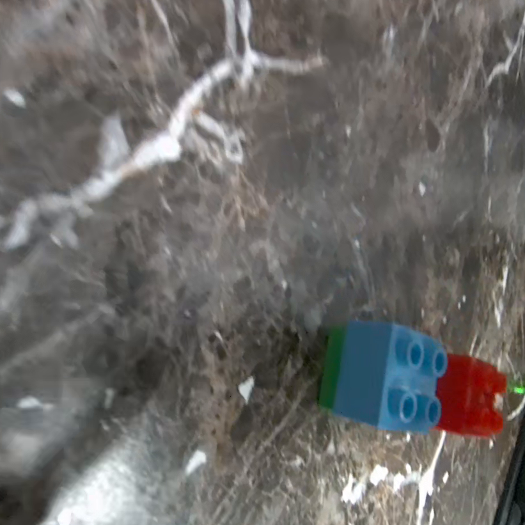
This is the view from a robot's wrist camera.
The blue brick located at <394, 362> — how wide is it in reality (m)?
Close to 0.035 m.
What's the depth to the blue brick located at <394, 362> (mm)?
140 mm, roughly.
